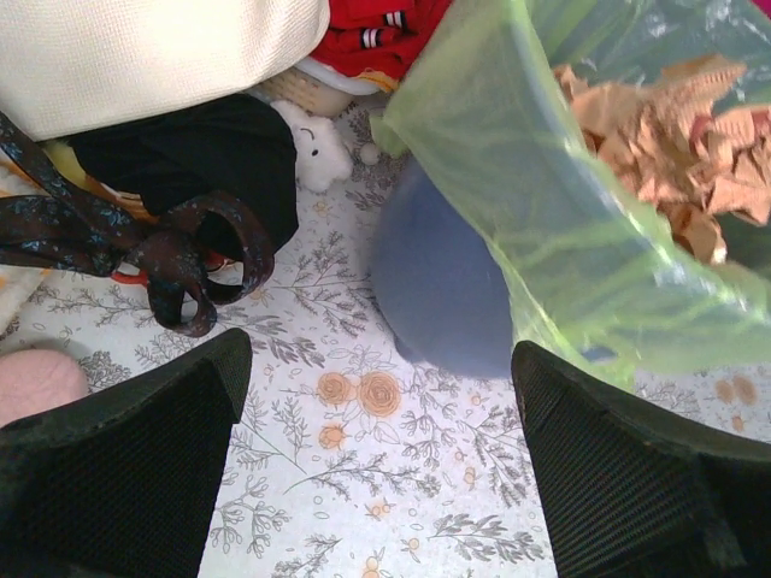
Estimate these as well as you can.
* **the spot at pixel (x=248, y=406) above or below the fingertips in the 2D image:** below
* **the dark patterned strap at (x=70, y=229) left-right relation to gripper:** left
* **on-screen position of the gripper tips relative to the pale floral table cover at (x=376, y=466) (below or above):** above
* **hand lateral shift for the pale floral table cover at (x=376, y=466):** left by 0.6 cm
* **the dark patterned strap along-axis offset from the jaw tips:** 13.6 cm
